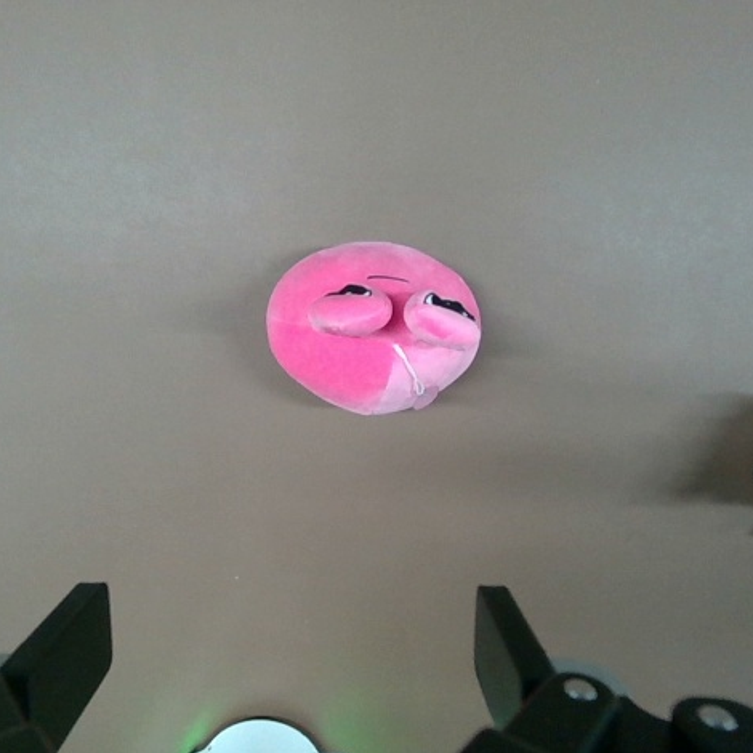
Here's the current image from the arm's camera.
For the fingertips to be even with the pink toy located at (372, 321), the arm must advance 0.28 metres.
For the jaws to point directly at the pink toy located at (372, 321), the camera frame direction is up.
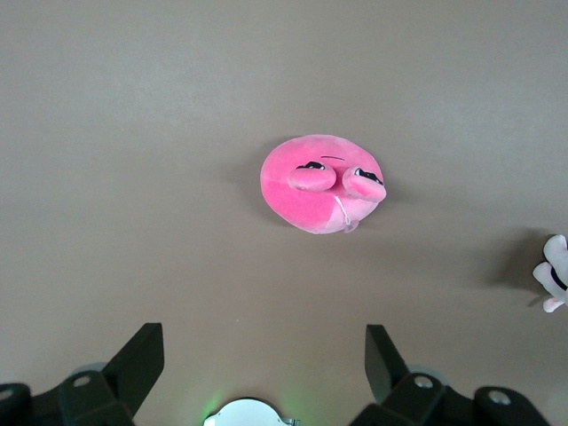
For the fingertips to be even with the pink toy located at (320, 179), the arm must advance 0.26 metres.
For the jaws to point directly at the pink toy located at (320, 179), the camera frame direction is up.
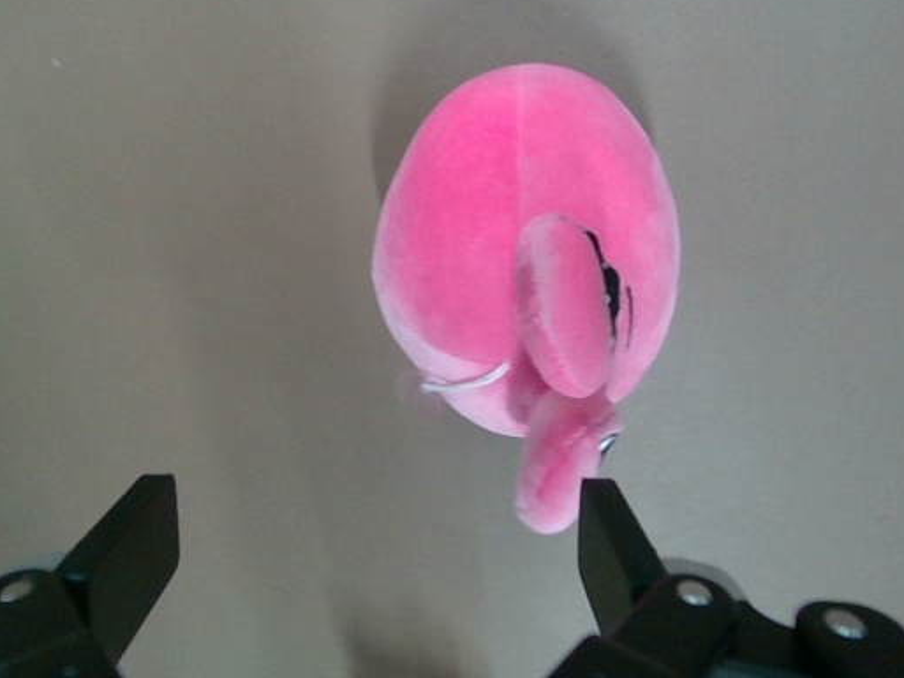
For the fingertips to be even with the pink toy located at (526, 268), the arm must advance 0.07 metres.
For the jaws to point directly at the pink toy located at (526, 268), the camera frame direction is up.
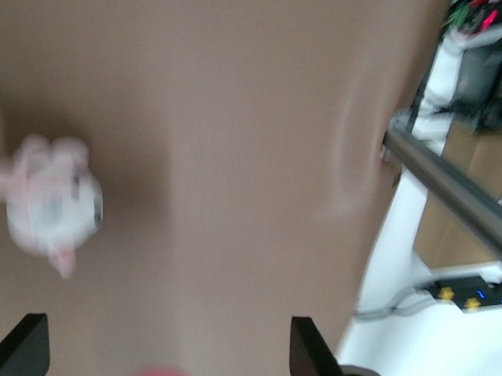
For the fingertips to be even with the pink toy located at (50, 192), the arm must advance 0.30 metres.
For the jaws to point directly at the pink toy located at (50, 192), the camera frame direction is up.
